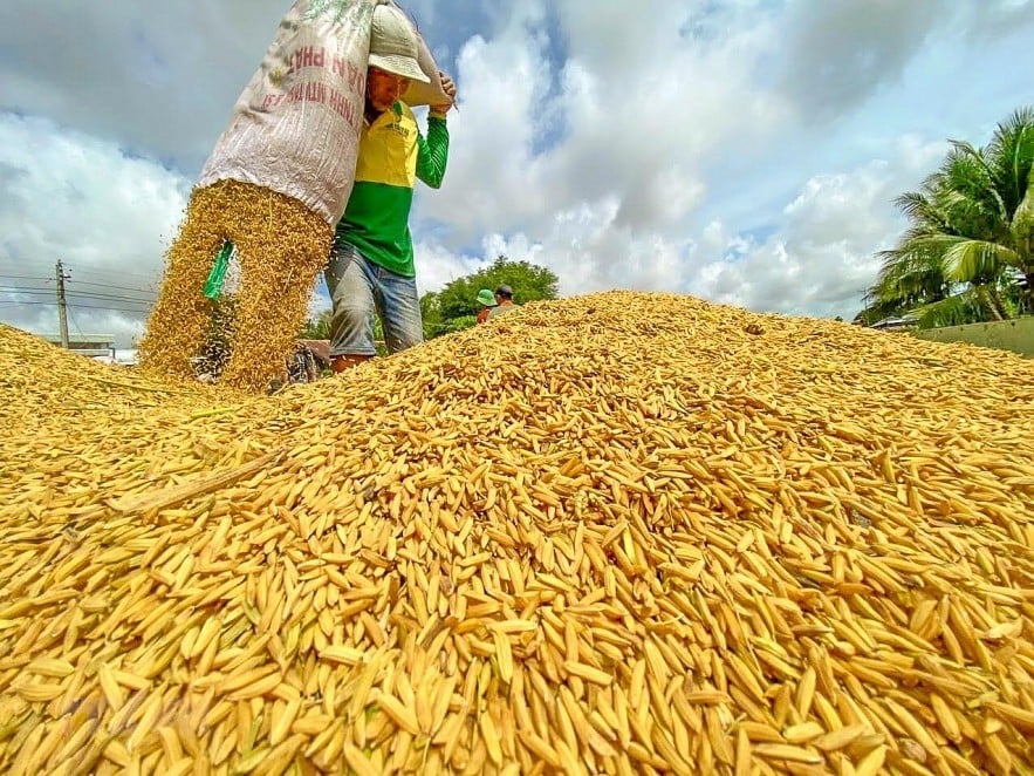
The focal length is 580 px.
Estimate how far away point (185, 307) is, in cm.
199.6
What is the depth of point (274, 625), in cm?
88.9
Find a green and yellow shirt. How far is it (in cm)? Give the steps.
Position in the image: (392, 184)
Endpoints: (371, 259), (411, 111)
Apparent size = √((411 − 371)² + (259 − 111)²) = 153 px
True size ≈ 56.0 cm
Distance = focal length × true size / apparent size = 580 × 56.0 / 153 = 212.3 cm
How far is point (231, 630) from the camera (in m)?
0.885
